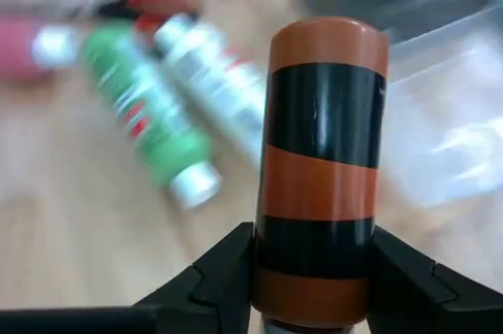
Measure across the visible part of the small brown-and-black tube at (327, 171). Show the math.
Real size ≈ 3.0 cm
Opposite edges: (262, 166), (376, 176)
Apparent size = √((376 - 262)² + (176 - 166)²) = 114 px
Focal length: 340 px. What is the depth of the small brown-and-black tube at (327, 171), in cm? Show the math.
Depth = focal length × real size / apparent size = 340 × 3.0 / 114 = 8.9 cm
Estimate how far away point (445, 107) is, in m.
0.33
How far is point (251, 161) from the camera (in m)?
0.30
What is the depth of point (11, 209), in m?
0.27
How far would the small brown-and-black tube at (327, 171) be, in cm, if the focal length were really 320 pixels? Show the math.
Depth = focal length × real size / apparent size = 320 × 3.0 / 114 = 8.4 cm
